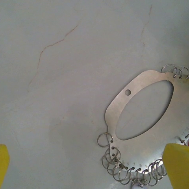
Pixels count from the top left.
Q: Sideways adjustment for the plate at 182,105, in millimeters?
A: right: 148 millimeters
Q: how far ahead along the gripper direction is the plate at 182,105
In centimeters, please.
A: 13.4 centimeters
